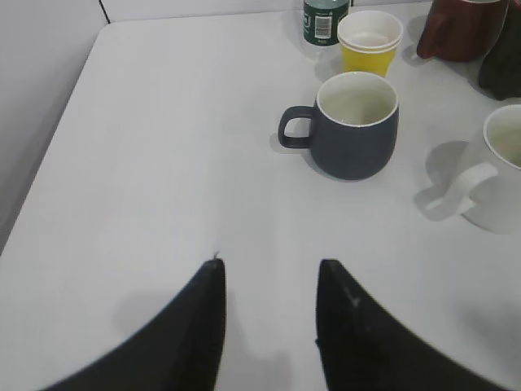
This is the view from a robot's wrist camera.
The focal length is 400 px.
### The black mug seen at (350,142): still ahead of the fingertips after they advance 50cm in the direction they face? Yes or no?
no

### Can you see if the cup seen at (483,191) is left of the fingertips? Yes or no?
no

### Is the robot's tool lined up with the black mug seen at (350,142), allowing 5.1cm of error? Yes or no?
no

### How far is the cup seen at (483,191) from where the picture was taken (centimeters)?
~35.1cm

